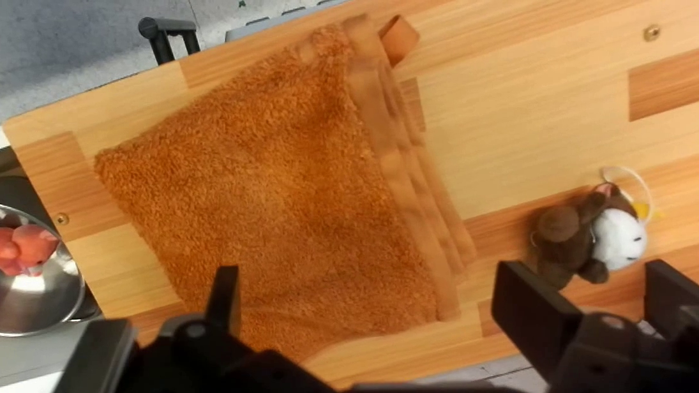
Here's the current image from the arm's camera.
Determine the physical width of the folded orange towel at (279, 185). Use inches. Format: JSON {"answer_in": 5}
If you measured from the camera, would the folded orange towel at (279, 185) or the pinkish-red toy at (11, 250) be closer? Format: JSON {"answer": "folded orange towel"}
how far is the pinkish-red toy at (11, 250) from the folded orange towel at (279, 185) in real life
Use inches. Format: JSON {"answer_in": 9}
